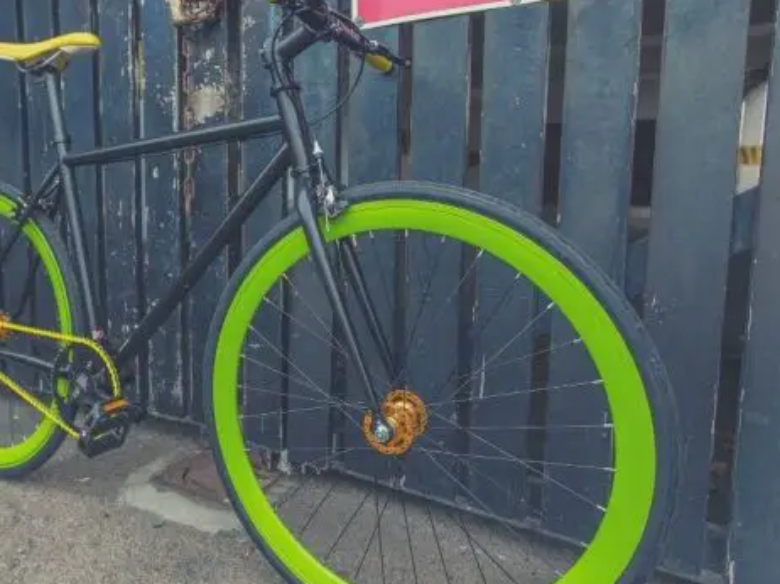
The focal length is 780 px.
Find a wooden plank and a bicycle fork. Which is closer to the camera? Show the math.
Wooden plank: pixel (593, 233), depth ≈ 126.4 cm
Bicycle fork: pixel (323, 257), depth ≈ 109.4 cm
Depths: 109.4 < 126.4
Closer to the camera: bicycle fork
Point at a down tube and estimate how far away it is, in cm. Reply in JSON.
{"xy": [205, 257], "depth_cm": 131.3}
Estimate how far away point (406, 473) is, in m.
1.488
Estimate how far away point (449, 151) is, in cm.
136.7
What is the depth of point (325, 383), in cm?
153.0
